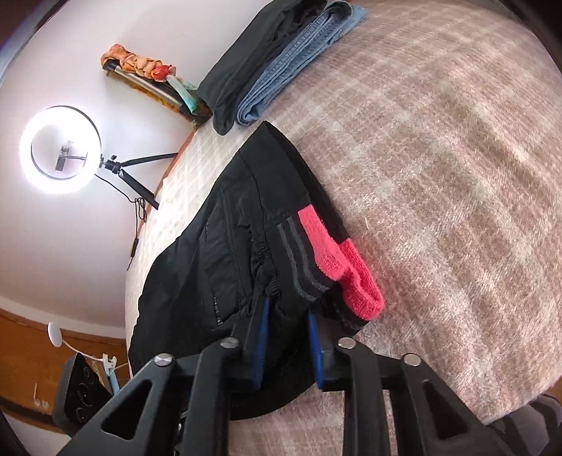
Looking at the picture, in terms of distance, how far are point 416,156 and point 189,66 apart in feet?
1.68

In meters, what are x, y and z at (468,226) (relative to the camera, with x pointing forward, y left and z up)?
(0.084, -0.099, 0.003)

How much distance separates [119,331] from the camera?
1370 millimetres

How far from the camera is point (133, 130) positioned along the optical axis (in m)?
0.43

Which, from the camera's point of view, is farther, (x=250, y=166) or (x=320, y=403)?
(x=250, y=166)

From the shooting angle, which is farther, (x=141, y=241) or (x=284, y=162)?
(x=141, y=241)

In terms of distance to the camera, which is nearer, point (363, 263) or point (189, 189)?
point (363, 263)

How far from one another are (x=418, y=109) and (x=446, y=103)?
24 mm

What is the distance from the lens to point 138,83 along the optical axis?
31.6 centimetres

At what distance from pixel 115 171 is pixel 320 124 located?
53.2cm

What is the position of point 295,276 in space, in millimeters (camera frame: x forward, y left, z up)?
(126, -8, -28)

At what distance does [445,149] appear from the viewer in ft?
0.33

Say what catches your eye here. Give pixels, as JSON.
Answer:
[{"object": "ring light", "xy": [60, 150]}]

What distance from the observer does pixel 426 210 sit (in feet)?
0.34

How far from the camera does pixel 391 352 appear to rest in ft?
0.30

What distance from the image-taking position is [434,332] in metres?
0.08

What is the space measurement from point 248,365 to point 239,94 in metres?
0.28

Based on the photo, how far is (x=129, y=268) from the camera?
644 millimetres
